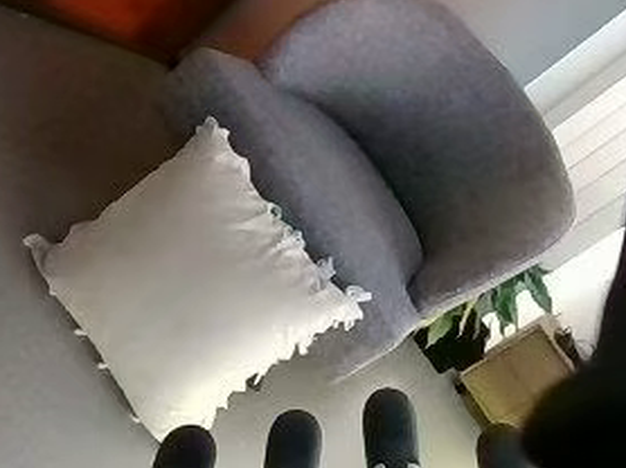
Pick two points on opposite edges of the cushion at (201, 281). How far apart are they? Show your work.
Physical span ≈ 37.4 cm
Edges: (135, 187), (263, 371)
Apparent span = √((263 − 135)² + (371 − 187)²) = 224 px
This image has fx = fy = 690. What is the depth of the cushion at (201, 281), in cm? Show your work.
Depth = focal length × physical span / apparent span = 690 × 37.4 / 224 = 115.2 cm
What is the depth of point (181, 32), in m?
2.105
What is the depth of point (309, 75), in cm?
152.0
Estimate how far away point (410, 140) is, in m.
1.754
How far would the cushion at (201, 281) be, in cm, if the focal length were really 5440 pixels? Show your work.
Depth = focal length × physical span / apparent span = 5440 × 37.4 / 224 = 908.3 cm
